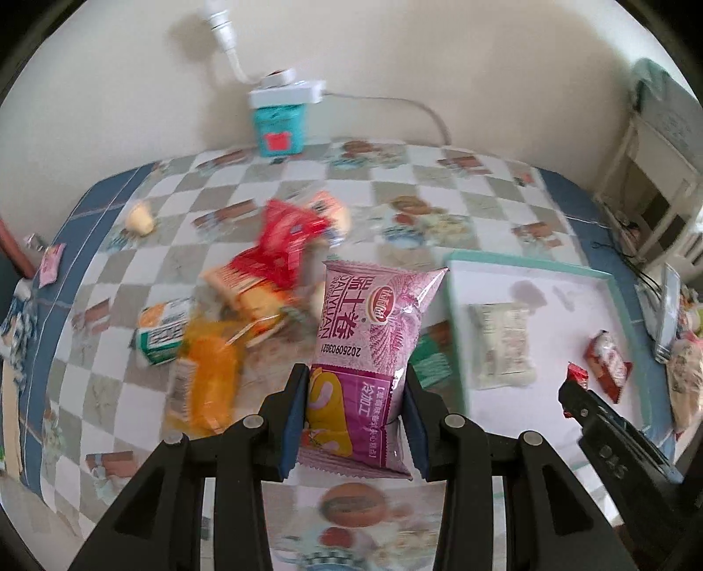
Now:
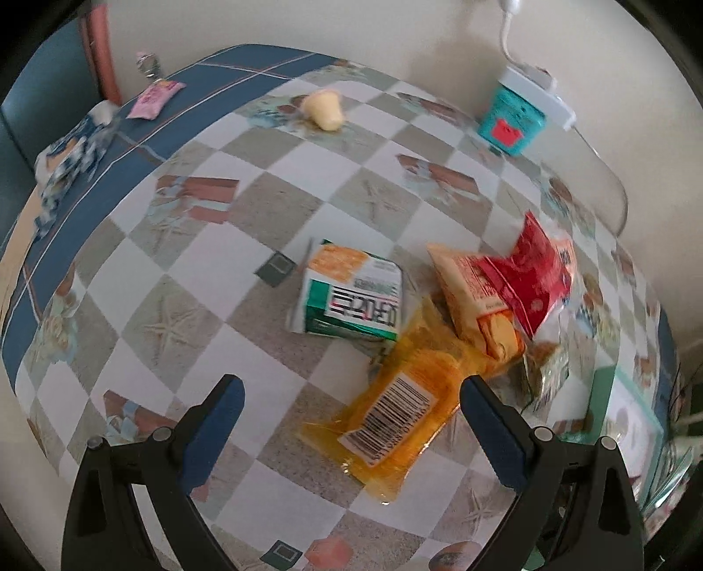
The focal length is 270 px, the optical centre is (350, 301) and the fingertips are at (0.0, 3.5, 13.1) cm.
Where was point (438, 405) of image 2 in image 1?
[202, 367]
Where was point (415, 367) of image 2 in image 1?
[185, 351]
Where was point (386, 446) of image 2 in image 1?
[184, 405]
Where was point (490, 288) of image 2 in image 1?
[245, 275]
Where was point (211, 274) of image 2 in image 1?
[110, 359]
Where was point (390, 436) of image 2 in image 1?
[184, 398]
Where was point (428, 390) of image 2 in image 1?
[193, 360]
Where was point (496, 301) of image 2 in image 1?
[249, 280]
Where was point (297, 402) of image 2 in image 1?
[165, 407]
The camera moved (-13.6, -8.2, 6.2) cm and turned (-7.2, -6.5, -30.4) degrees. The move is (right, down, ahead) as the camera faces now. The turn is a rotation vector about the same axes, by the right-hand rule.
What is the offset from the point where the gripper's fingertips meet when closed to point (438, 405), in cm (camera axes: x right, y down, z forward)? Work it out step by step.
In image 1: (202, 367)
Lens distortion: too large to triangulate
Depth ≈ 12.3 cm
Right of the camera ≈ 4.4 cm
Down from the camera ≈ 5.2 cm
Offset = (right, down, depth) − fingertips = (4.4, 5.2, 12.3) − (0.0, 3.5, 13.1) = (4.4, 1.7, -0.8) cm
Between the fingers? maybe
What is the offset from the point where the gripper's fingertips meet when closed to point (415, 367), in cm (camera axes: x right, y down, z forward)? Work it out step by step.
In image 1: (185, 351)
Lens distortion: too large to triangulate
Depth ≈ 13.5 cm
Right of the camera ≈ 3.4 cm
Down from the camera ≈ 3.4 cm
Offset = (right, down, depth) − fingertips = (3.4, 3.4, 13.5) − (0.0, 3.5, 13.1) = (3.4, -0.1, 0.4) cm
Between the fingers? maybe
